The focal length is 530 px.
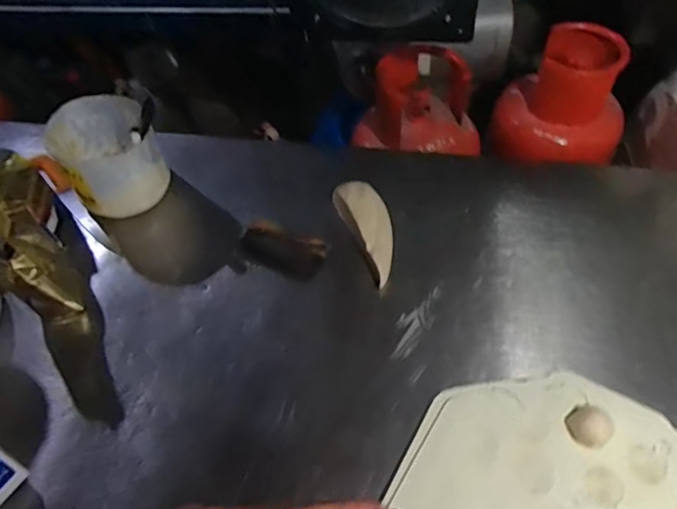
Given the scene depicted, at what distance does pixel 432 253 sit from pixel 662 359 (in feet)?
1.140

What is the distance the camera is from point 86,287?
0.814 metres

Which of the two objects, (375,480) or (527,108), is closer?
(375,480)

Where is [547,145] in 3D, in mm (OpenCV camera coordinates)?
(495, -259, 1264)

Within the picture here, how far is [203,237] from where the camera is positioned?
890mm

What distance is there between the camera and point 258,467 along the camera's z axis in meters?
0.688

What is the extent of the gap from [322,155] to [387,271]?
0.333 m

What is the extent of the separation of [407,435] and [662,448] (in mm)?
308

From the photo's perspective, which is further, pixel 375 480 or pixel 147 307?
pixel 147 307

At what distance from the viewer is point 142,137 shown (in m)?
0.834

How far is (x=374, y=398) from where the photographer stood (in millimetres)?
714

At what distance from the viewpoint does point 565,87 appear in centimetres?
120.2

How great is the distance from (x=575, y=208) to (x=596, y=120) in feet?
1.592

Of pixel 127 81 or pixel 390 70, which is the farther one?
pixel 127 81

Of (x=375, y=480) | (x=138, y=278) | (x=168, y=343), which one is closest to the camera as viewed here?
(x=375, y=480)

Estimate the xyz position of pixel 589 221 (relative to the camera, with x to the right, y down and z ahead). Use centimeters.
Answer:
(40.4, -5.4, 85.8)

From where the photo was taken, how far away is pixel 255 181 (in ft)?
3.388

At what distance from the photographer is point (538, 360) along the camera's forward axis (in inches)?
28.56

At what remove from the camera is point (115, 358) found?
779 mm

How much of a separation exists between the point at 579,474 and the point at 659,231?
1.436 feet

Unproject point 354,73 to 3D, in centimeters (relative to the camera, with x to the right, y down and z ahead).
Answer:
(4.1, -47.4, 139.3)

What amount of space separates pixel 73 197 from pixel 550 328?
2.663 ft

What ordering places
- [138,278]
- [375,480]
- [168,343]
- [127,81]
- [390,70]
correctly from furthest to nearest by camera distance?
[127,81], [390,70], [138,278], [168,343], [375,480]
